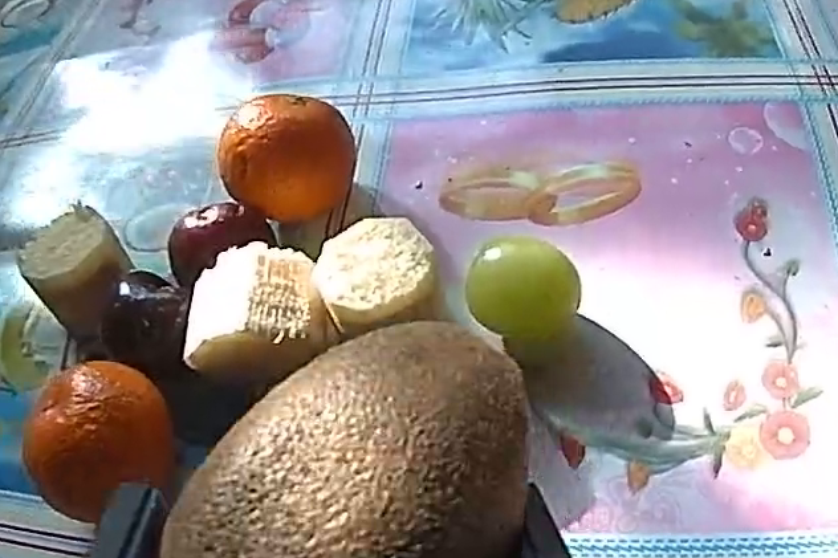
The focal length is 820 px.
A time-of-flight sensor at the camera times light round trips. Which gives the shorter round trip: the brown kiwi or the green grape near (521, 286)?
the brown kiwi
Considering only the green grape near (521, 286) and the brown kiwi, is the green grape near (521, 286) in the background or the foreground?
the background
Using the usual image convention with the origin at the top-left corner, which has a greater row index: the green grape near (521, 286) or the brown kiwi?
the brown kiwi
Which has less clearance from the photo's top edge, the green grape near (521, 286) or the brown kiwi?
the green grape
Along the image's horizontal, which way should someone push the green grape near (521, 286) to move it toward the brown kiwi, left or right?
left
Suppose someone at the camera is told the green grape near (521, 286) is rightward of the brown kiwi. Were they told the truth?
yes
